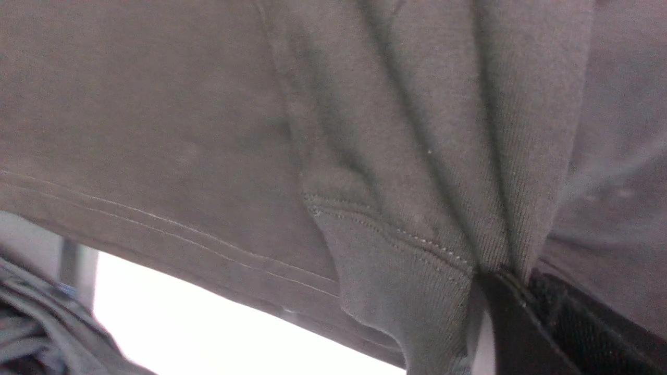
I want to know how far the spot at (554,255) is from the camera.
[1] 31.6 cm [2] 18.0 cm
2
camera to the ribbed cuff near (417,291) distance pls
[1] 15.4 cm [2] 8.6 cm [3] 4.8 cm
1
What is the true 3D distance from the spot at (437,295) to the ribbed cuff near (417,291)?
0.8 cm
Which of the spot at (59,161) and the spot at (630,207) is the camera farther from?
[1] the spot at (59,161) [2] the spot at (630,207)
1
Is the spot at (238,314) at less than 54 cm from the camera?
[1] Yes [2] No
1
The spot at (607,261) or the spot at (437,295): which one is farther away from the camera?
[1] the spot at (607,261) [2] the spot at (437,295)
1
